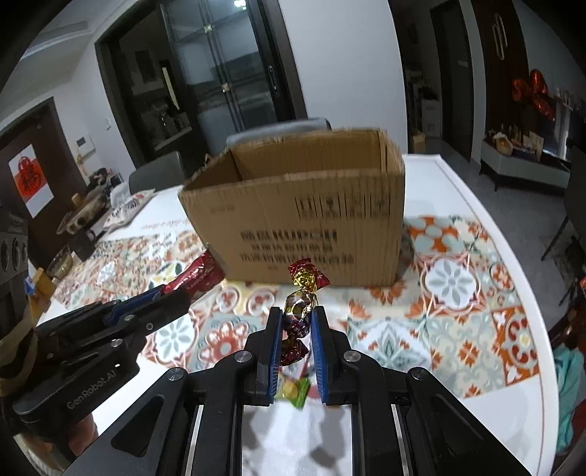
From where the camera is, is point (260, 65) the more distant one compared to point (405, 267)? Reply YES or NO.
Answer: YES
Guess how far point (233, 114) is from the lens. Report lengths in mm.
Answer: 1304 millimetres
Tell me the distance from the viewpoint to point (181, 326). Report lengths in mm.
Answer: 277 millimetres
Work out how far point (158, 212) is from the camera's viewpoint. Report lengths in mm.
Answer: 604 millimetres
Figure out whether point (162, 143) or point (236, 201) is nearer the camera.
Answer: point (236, 201)
